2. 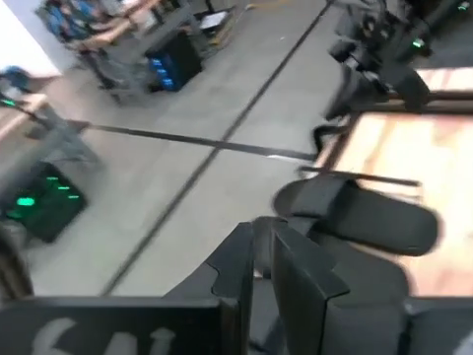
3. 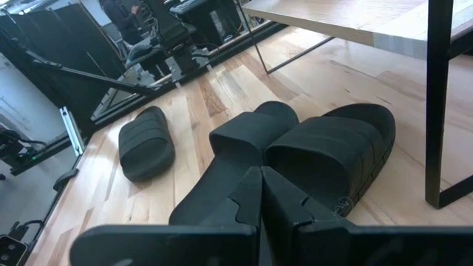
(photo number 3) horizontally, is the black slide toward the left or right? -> left
